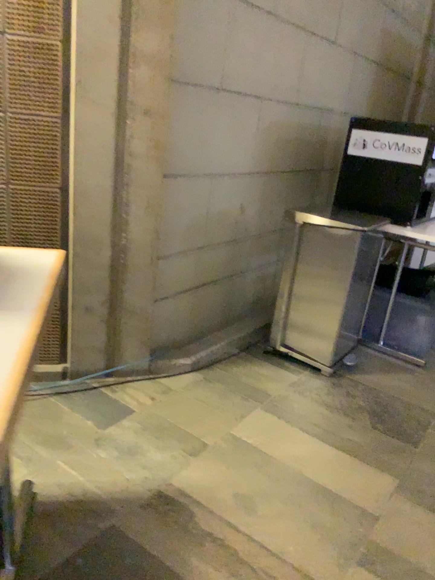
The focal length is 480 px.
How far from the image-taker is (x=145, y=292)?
213 cm

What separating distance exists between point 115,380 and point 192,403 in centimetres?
36

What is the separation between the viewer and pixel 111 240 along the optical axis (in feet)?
6.35

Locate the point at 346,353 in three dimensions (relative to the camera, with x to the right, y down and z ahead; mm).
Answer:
(708, 380, 2613)

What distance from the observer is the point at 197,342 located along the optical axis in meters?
2.49

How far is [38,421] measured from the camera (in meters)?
1.78

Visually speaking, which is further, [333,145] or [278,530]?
[333,145]

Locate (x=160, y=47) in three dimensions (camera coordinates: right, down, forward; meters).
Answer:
(-0.20, -0.86, 1.75)

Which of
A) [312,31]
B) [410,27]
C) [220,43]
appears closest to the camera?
[220,43]

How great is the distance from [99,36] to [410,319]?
220cm

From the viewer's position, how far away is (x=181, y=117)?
2.14 m

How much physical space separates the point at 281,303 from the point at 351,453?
2.84 ft

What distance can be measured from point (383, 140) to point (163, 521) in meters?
2.08

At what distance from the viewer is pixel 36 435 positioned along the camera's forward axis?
5.62 feet

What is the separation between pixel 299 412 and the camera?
6.68 feet

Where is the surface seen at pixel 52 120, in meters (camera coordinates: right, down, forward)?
(-0.60, -0.59, 1.74)

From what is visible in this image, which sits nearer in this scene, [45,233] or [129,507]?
[129,507]

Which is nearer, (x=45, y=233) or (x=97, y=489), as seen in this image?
(x=97, y=489)

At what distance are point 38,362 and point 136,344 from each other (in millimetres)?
420

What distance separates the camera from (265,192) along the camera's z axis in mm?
2906

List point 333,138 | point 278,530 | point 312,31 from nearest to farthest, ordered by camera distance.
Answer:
point 278,530
point 312,31
point 333,138

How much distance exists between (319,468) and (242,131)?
170 centimetres

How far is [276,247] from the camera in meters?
3.14
